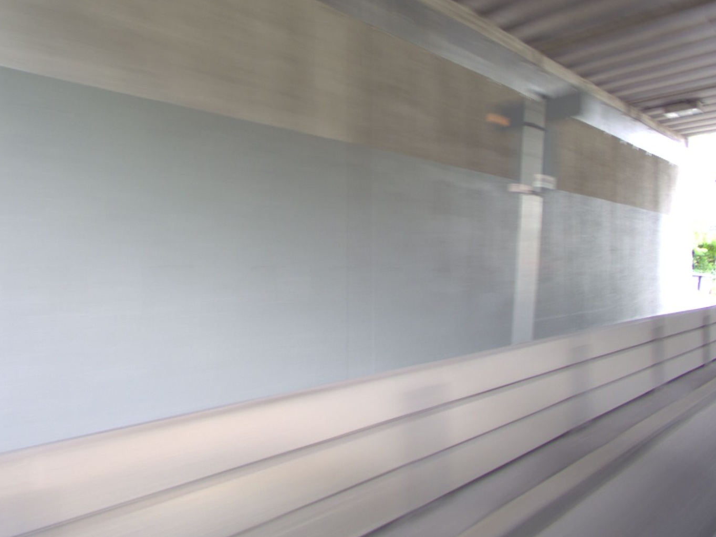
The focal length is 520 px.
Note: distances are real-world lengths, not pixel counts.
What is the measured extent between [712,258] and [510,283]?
25977mm

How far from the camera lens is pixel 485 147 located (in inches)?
305

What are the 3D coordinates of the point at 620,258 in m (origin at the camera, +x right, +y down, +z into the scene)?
(5.63, -0.21, 11.58)

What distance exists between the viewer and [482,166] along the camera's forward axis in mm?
7674

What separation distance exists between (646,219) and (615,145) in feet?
7.95

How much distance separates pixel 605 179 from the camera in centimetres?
1100

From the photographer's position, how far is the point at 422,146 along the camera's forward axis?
667 cm

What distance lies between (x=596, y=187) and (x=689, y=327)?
463cm

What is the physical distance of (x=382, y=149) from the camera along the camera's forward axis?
611 cm

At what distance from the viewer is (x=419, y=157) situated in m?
6.62

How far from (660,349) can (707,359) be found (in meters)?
1.99

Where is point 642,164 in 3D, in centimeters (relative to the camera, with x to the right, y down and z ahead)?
(665, -233, 1260)

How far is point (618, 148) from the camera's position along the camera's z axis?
37.6ft

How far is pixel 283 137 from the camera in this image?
5.10 meters

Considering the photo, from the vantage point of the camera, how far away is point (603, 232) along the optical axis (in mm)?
10974

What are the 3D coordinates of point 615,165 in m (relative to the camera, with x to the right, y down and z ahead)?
(5.43, -2.10, 11.35)
